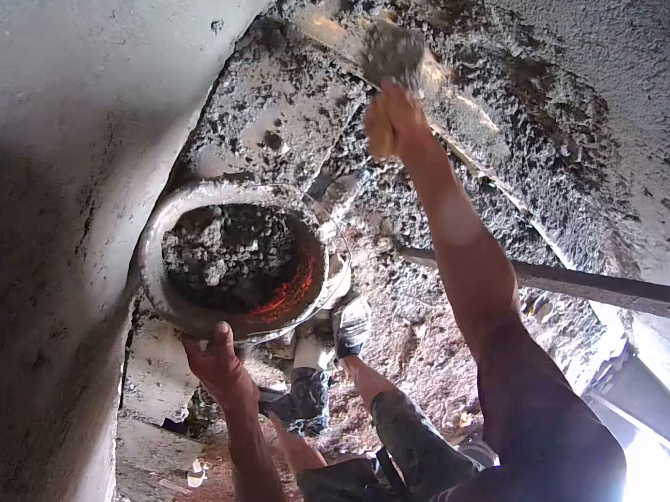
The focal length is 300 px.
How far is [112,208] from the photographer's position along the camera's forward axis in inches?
7.55

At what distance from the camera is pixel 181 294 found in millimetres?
430

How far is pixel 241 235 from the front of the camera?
1.471 ft

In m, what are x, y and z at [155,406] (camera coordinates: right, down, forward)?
(-0.634, 0.575, 0.832)

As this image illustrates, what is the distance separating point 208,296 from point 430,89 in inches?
20.94

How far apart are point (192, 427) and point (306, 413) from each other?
0.830 metres

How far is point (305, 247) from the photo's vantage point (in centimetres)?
47.0

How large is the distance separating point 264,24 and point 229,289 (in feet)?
1.431

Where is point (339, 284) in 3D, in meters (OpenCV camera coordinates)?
(0.012, 0.084, 0.743)

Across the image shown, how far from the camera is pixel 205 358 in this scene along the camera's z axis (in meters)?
0.333

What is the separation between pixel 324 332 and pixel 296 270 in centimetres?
47.8

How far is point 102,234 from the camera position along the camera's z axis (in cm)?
19.2

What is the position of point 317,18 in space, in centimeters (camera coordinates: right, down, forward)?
(-1.6, -38.8, 38.6)

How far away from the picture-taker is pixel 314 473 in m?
0.642

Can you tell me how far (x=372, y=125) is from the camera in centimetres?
36.8

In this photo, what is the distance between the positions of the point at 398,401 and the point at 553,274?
0.372 metres

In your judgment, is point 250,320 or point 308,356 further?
point 308,356

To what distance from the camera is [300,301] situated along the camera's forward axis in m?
0.459

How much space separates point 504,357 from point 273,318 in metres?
0.322
